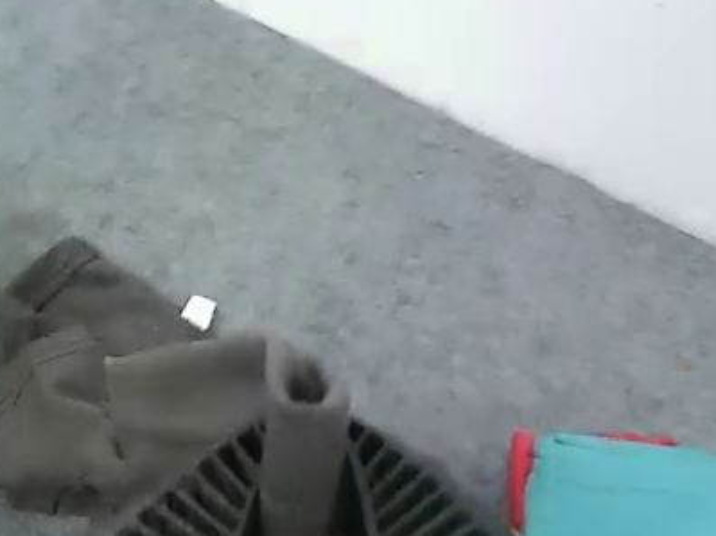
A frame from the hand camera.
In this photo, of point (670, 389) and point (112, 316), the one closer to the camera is point (112, 316).
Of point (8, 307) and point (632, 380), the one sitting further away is point (632, 380).
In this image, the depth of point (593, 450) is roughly 39.9 centimeters.
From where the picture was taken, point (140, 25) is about 52.8 centimeters away.
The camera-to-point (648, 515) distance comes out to 39.0 centimeters.
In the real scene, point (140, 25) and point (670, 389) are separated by 40.2 centimeters, point to point.
